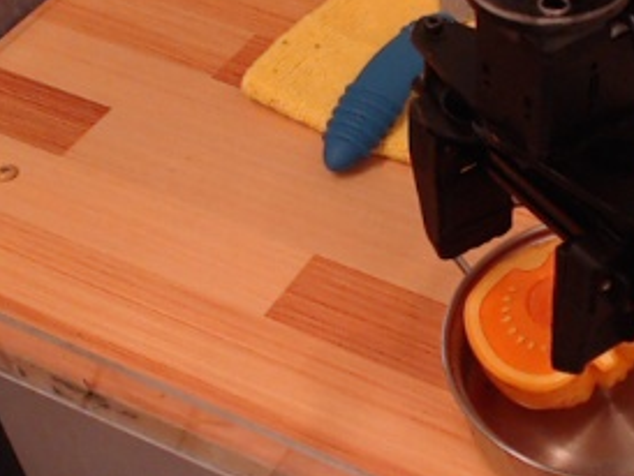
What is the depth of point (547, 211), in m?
0.362
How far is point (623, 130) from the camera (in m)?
0.351
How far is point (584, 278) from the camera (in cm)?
34.1
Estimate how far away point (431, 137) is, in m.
0.377
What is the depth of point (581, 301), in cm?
34.7
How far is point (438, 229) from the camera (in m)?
0.402
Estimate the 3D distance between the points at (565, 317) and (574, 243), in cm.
2.5
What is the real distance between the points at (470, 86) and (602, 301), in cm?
6.5
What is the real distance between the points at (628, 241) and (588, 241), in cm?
1.0
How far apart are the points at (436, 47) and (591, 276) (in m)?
0.079
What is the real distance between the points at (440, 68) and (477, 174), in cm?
4.0
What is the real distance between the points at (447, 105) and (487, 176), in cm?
3.0
